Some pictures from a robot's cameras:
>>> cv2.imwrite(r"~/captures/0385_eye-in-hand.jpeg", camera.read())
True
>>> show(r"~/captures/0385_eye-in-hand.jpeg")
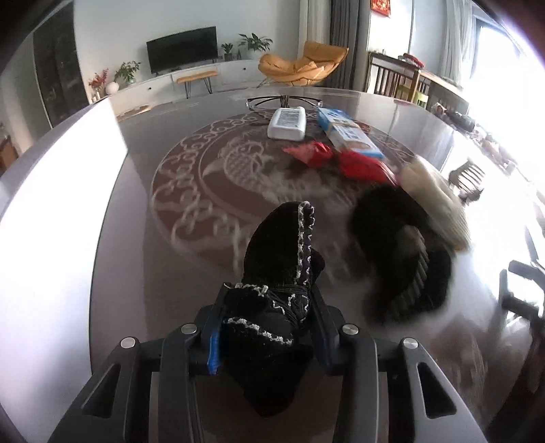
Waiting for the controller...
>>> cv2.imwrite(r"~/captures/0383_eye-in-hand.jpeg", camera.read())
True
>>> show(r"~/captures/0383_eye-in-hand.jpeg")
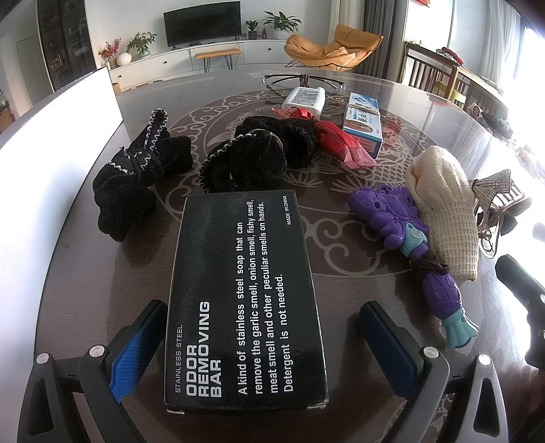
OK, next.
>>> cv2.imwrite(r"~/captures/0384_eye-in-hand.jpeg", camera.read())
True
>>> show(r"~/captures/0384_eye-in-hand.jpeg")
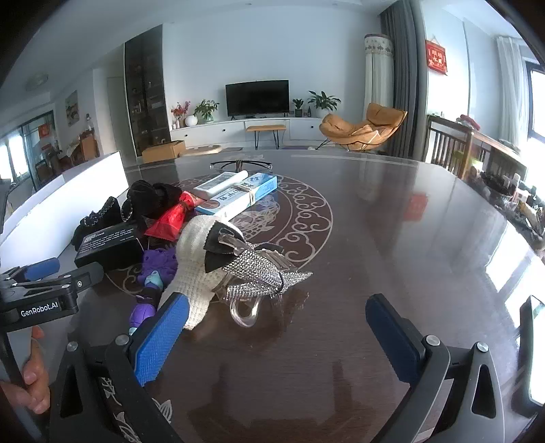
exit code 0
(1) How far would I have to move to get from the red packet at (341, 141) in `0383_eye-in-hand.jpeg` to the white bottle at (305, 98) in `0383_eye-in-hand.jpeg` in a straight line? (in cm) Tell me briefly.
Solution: About 13.9 cm.
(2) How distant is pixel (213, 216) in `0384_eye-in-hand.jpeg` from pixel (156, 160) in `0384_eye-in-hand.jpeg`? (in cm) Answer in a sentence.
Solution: That's roughly 307.7 cm.
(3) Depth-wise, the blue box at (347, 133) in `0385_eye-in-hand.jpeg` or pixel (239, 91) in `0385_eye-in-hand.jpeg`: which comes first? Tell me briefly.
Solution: Going with the blue box at (347, 133) in `0385_eye-in-hand.jpeg`.
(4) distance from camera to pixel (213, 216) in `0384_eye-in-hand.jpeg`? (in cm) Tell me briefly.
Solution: Roughly 19.1 cm from the viewpoint.
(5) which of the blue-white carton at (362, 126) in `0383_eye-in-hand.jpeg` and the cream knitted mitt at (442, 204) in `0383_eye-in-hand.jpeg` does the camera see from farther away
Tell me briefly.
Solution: The blue-white carton.
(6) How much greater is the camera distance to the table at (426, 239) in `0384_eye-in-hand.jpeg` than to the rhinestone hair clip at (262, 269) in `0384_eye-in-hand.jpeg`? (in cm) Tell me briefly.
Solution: Just about 11.3 cm.
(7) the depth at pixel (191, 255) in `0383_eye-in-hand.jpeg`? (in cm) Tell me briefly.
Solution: Depth: 9.2 cm.
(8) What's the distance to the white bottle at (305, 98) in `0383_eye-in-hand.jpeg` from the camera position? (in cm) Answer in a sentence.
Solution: It's 27.2 cm away.
